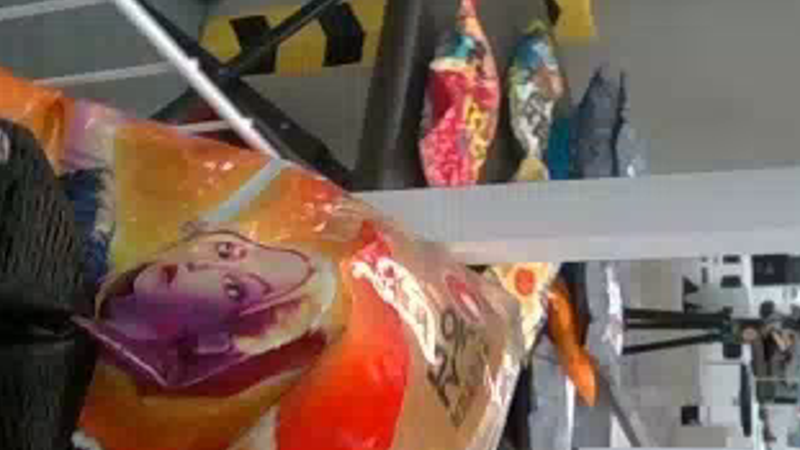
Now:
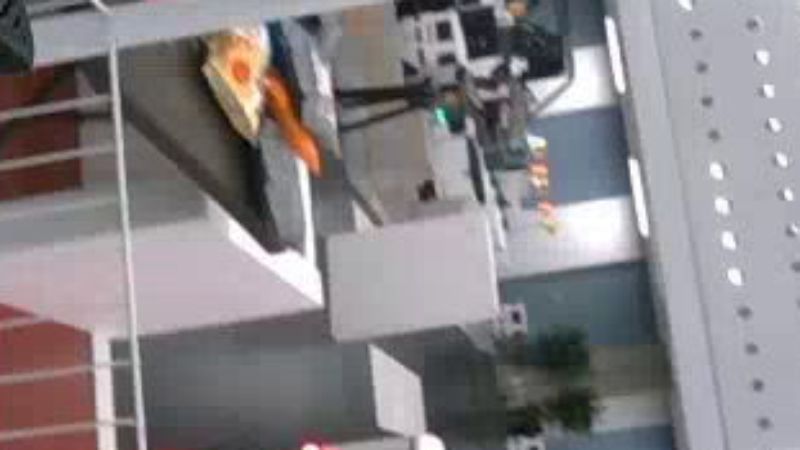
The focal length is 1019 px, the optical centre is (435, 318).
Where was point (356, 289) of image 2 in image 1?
out of view
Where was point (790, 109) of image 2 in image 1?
out of view
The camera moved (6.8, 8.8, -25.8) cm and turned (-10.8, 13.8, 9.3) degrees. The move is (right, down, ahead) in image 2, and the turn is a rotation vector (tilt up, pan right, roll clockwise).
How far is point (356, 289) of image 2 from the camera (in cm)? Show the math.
In image 1: out of view, so can't triangulate
Depth by eye ~ 544.1 cm
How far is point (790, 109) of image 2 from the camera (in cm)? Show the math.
In image 1: out of view, so can't triangulate
Depth by eye ~ 44.5 cm
